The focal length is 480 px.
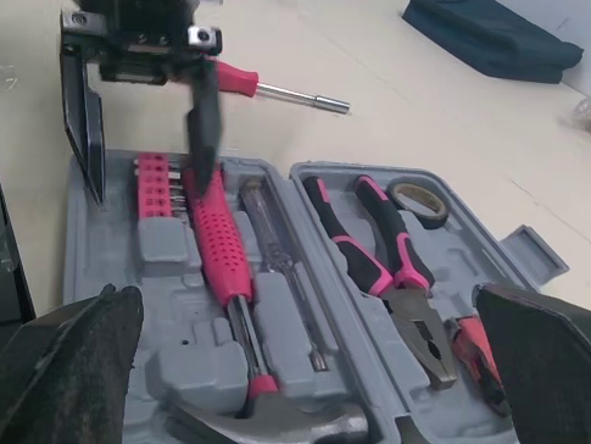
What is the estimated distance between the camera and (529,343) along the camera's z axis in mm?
80

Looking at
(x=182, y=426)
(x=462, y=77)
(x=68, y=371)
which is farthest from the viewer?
(x=462, y=77)

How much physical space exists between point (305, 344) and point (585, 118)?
63.5cm

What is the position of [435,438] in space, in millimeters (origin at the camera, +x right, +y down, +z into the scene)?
(57, 88, 193)

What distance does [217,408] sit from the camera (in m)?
0.187

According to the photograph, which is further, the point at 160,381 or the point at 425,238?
the point at 425,238

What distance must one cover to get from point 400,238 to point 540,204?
0.217 meters

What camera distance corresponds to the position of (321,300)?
9.35 inches

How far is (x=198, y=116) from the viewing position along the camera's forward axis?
263 millimetres

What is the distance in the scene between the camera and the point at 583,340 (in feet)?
0.222

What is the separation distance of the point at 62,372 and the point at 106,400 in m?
0.017

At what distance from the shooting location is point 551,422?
0.238ft

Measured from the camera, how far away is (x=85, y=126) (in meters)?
0.244

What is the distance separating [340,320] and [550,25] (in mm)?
777

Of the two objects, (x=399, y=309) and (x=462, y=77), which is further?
(x=462, y=77)

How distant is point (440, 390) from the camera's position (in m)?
0.220

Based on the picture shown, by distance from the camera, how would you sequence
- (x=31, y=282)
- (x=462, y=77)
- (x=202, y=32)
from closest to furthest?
1. (x=31, y=282)
2. (x=202, y=32)
3. (x=462, y=77)

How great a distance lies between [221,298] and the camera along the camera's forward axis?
22.4 cm

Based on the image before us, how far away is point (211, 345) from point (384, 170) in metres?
0.201

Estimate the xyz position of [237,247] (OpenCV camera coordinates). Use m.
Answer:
(-0.031, 0.013, 0.248)

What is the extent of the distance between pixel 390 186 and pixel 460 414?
0.178 metres

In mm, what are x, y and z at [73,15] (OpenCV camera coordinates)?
(-110, -102, 240)

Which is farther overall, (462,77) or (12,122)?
(462,77)
